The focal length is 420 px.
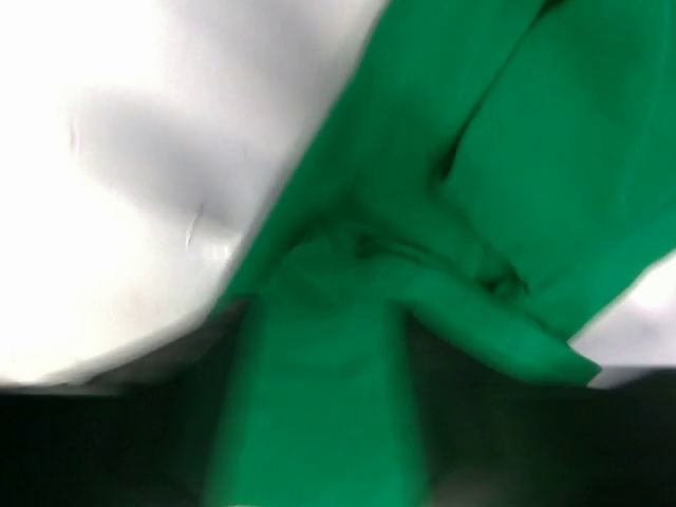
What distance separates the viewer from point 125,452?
0.203 ft

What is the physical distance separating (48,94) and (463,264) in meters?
0.166

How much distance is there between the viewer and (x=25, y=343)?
0.160 meters

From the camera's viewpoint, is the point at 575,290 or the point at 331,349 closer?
the point at 331,349

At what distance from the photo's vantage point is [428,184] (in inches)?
6.28

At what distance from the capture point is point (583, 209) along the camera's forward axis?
18.9 cm

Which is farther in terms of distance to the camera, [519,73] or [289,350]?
[289,350]

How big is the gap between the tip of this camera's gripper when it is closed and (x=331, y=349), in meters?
0.055

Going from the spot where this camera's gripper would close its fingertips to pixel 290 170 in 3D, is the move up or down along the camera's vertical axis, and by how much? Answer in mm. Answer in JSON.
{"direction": "up", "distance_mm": 48}

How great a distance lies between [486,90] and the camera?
148 millimetres

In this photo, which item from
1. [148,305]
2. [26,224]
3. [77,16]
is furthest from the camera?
[148,305]

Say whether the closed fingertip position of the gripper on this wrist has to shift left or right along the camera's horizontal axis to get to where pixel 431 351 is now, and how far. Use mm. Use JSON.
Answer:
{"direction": "right", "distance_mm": 27}

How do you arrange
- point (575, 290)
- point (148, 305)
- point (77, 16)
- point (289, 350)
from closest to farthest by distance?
point (77, 16), point (148, 305), point (289, 350), point (575, 290)

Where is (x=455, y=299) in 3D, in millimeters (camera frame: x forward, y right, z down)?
(201, 57, 20)

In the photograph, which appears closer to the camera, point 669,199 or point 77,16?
point 77,16

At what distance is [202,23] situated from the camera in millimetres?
118

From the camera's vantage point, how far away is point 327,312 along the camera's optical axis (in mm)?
180

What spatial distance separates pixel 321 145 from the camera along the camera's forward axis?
145 millimetres

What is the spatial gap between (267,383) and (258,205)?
93mm

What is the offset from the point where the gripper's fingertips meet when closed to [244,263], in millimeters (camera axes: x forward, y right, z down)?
(17, -31, -14)

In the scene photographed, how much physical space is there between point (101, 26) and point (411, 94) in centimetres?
9.4

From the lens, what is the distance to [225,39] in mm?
122

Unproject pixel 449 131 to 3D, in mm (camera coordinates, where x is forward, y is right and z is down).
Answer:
(149, 40, -45)

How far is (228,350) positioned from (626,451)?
0.102 meters

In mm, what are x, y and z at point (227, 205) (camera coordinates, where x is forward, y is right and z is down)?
(151, -40, -19)

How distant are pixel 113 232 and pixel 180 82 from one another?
5.8 cm

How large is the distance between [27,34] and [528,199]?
0.179 m
